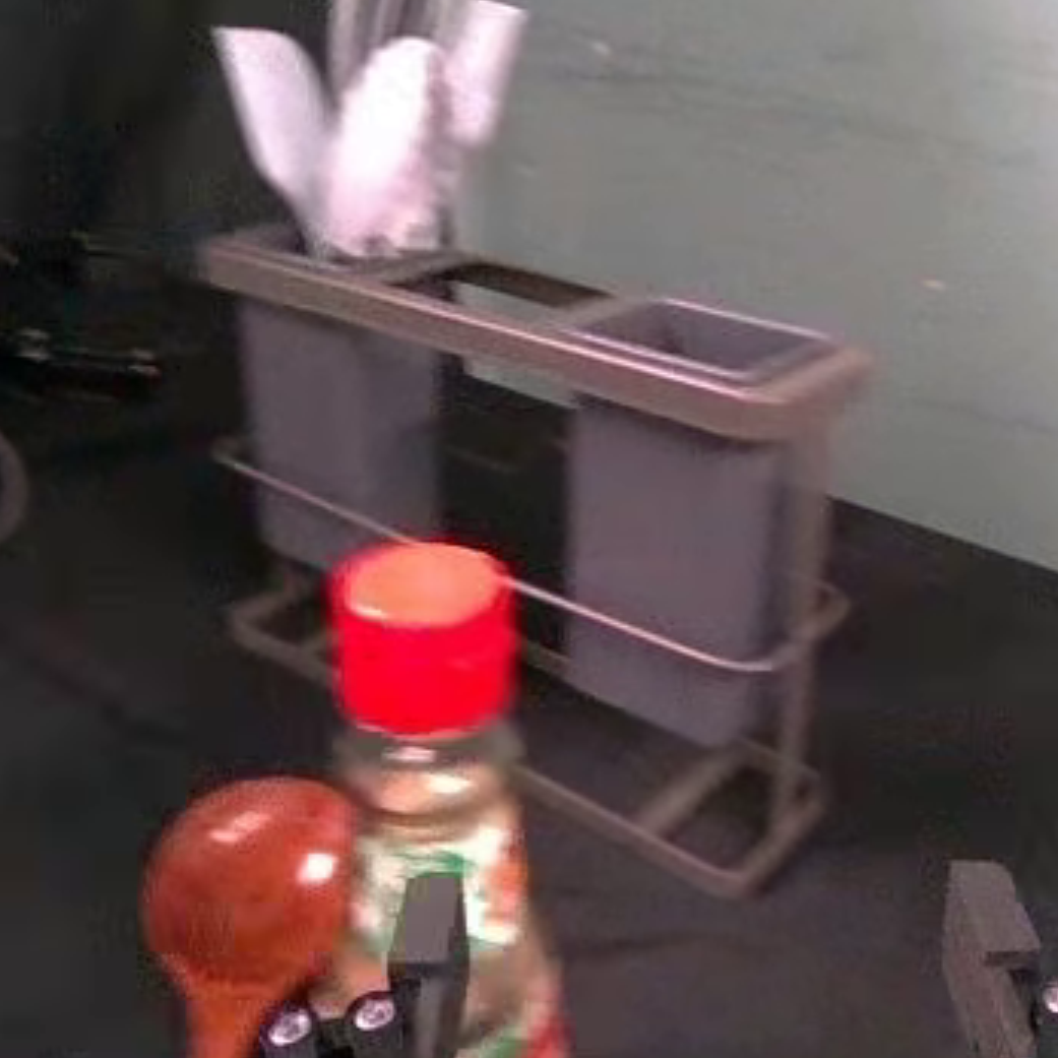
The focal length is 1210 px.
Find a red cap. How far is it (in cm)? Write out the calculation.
Pixel: (425, 617)
Opposite edges: (425, 544), (425, 733)
Size in pixels = 733 − 544 = 189 px
Actual size ≈ 3.5 cm
Depth = focal length × actual size / size in pixels = 1210 × 3.5 / 189 = 22.4 cm
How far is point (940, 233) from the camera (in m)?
0.86
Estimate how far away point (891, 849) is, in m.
0.40
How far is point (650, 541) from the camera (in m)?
0.35
